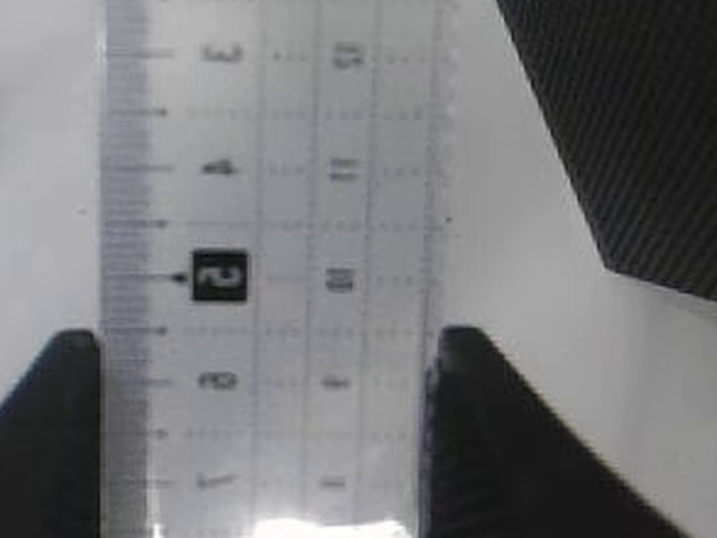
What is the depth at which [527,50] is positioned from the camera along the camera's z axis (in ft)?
0.871

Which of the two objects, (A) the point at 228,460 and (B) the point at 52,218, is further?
(B) the point at 52,218

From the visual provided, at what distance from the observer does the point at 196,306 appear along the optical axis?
0.110m

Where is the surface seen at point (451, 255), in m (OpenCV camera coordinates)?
(0.021, -0.003, 0.276)

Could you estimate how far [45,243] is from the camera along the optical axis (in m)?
0.257

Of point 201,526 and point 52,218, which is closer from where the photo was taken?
point 201,526

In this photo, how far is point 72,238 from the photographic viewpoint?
258mm

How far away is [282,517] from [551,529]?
41 mm

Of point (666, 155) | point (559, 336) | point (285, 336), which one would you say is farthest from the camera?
point (559, 336)

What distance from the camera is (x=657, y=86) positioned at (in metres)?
0.213

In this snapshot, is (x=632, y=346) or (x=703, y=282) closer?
(x=703, y=282)

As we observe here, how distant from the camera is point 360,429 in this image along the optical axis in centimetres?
11.9

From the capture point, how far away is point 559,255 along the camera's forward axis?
0.922 feet

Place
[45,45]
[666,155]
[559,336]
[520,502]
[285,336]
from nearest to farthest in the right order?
1. [520,502]
2. [285,336]
3. [666,155]
4. [45,45]
5. [559,336]

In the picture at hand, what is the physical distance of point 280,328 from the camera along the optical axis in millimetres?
113

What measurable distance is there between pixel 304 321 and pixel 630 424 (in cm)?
19.1

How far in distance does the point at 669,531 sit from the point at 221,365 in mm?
44

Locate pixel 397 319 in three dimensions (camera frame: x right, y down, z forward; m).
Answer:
(0.004, 0.005, 0.116)

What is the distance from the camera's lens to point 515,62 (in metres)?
0.273

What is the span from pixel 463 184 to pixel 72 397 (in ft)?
0.597

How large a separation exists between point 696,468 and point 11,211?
0.167 metres

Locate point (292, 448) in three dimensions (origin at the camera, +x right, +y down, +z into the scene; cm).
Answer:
(-0.6, 1.7, 11.8)

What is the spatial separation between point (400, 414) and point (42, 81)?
161 millimetres
